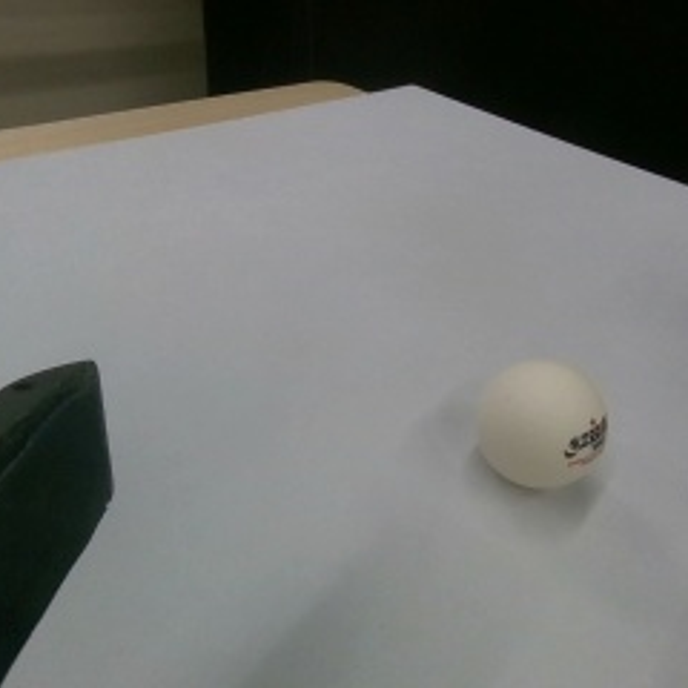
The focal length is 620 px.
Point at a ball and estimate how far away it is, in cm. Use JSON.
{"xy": [543, 425], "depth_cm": 17.8}
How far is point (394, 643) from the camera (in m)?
0.156
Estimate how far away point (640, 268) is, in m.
0.334
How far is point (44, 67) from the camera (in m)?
1.367
